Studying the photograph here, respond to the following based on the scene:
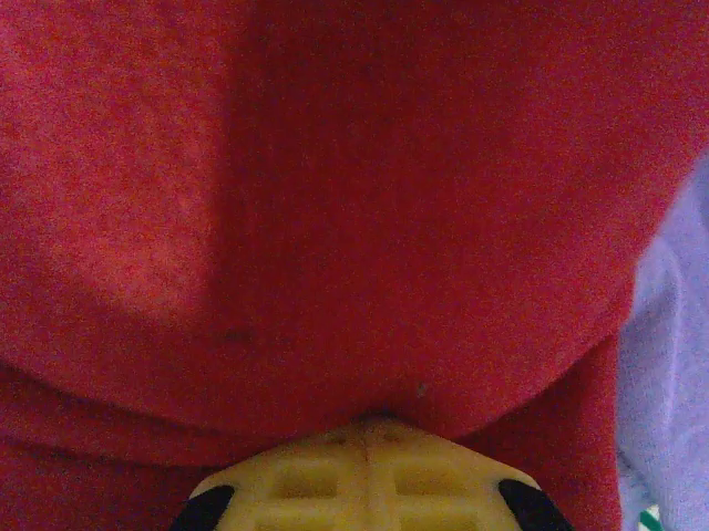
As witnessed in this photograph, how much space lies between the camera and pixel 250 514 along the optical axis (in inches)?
2.25

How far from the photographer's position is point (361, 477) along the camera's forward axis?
6.5cm

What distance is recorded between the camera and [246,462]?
0.229 ft

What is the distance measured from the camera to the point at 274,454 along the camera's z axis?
0.07 meters

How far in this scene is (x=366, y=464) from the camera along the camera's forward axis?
0.07 metres

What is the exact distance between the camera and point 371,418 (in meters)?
0.08

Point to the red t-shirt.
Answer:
(331, 200)

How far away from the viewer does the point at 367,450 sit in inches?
2.86

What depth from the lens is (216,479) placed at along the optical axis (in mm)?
65
